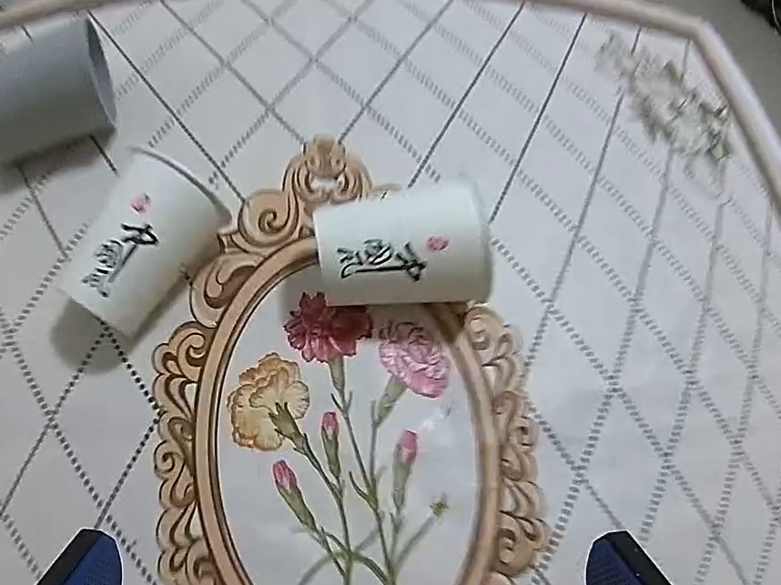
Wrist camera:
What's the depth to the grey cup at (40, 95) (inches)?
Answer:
It's about 11.2in away.
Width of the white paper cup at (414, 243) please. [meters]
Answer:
0.059m
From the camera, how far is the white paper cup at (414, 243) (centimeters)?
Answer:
Roughly 27.9cm.
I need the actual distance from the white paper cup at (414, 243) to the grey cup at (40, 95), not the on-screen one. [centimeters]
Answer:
Around 25.5cm.
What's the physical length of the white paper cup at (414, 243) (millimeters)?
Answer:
close to 88mm
